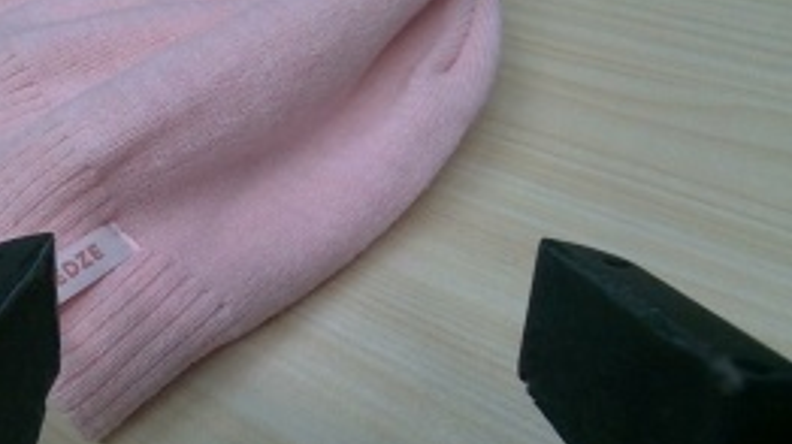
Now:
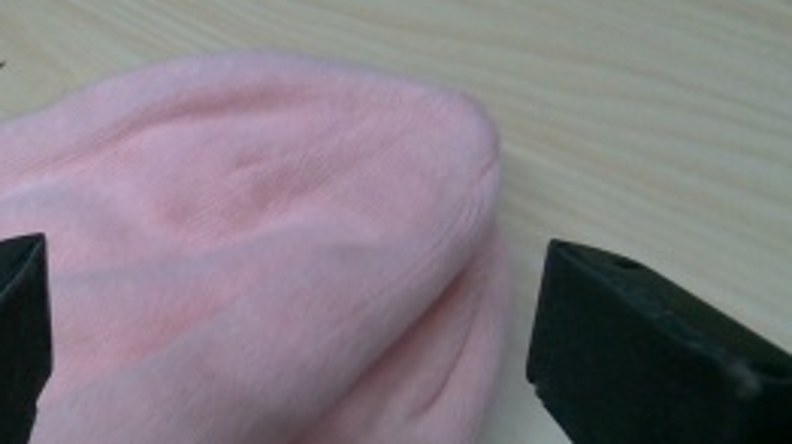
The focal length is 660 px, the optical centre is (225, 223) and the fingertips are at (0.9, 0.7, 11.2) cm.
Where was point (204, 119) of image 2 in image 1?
out of view
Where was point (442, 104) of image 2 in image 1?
out of view
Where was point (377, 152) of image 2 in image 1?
out of view
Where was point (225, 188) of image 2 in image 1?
out of view
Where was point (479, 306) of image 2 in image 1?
[477, 5]
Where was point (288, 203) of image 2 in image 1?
out of view
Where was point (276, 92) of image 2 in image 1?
out of view
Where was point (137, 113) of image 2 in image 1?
out of view
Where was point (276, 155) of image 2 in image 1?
out of view
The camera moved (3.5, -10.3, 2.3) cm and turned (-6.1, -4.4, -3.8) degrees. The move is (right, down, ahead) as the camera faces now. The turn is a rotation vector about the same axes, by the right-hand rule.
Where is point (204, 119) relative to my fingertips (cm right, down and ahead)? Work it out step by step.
Match in image 1: out of view, so can't triangulate
Depth ≈ 20.2 cm
Right of the camera = (x − centre x) × depth ÷ focal length = (204 − 225) × 20.2 ÷ 660 = -0.6 cm
Down from the camera = (y − centre y) × depth ÷ focal length = (119 − 223) × 20.2 ÷ 660 = -3.2 cm
From the fingertips = (right, down, depth) − fingertips = (-0.6, -3.2, 20.2) − (0.9, 0.7, 11.2) = (-1.5, -3.9, 9.0) cm
Is that point where the fingertips would close? no
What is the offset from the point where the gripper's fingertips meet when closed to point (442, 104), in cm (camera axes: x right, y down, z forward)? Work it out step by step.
Match in image 1: out of view, so can't triangulate
Depth ≈ 18.3 cm
Right of the camera = (x − centre x) × depth ÷ focal length = (442 − 225) × 18.3 ÷ 660 = 6.0 cm
Down from the camera = (y − centre y) × depth ÷ focal length = (104 − 223) × 18.3 ÷ 660 = -3.3 cm
From the fingertips = (right, down, depth) − fingertips = (6.0, -3.3, 18.3) − (0.9, 0.7, 11.2) = (5.1, -4.0, 7.1) cm
Is that point where the fingertips would close? no
